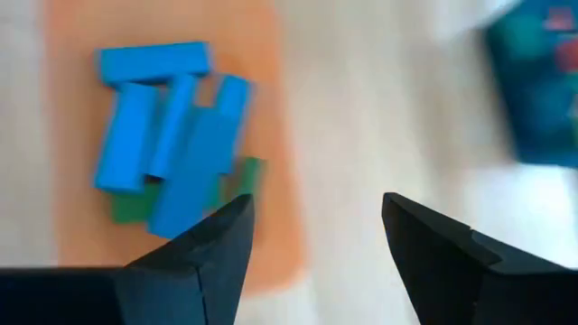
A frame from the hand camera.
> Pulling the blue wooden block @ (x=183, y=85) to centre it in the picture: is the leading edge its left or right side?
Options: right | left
right
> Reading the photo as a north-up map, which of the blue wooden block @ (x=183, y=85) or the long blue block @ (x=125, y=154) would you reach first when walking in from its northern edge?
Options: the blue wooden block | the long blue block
the blue wooden block
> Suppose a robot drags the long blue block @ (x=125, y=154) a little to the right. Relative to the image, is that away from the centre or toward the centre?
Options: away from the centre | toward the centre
toward the centre
